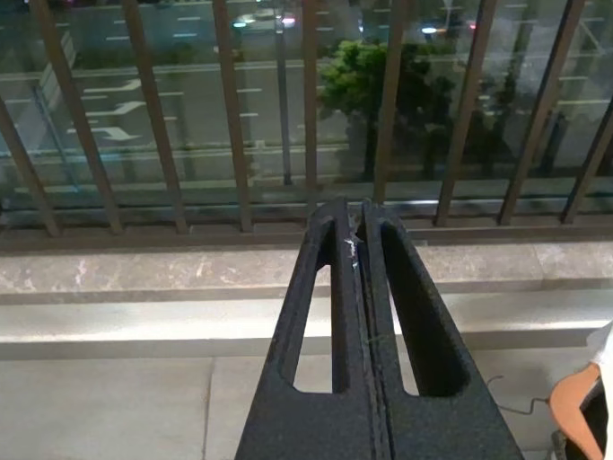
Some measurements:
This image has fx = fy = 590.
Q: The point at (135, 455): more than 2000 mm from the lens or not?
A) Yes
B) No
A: B
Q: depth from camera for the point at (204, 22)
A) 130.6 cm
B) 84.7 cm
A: B
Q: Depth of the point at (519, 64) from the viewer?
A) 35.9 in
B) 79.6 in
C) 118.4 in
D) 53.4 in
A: A
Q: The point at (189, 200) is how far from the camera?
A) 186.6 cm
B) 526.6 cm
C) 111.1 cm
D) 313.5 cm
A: C
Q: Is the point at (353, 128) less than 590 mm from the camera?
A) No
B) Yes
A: A
